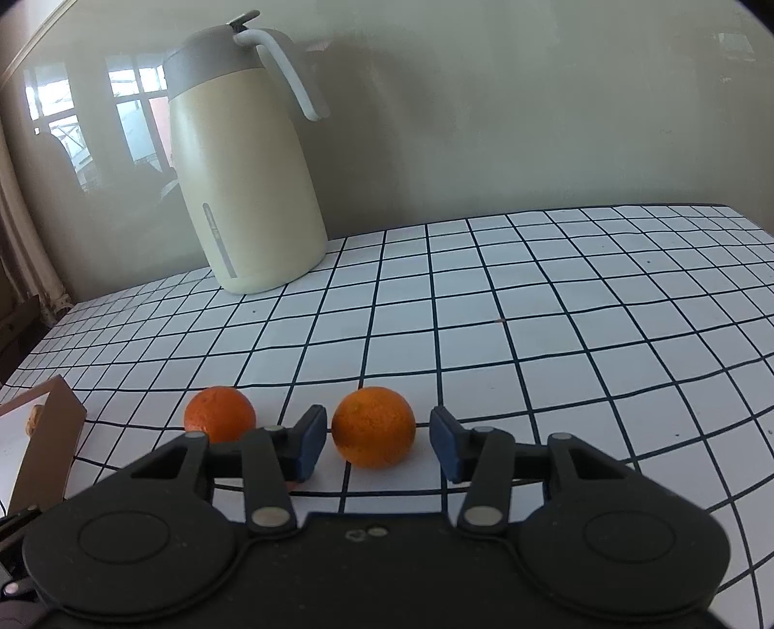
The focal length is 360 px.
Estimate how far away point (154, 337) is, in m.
0.325
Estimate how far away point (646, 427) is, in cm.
14.1
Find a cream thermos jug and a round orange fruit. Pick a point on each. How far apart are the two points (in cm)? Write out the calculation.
Cream thermos jug: at (243, 175), depth ≈ 28.3 cm
Round orange fruit: at (372, 424), depth ≈ 15.0 cm
Gap across the image ≈ 21.1 cm
Depth gap = 28.3 - 15.0 = 13.3 cm
Straight-line distance = √(gap across the image² + depth gap²) = √(21.1² + 13.3²) = 24.9 cm
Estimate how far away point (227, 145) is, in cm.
26.6
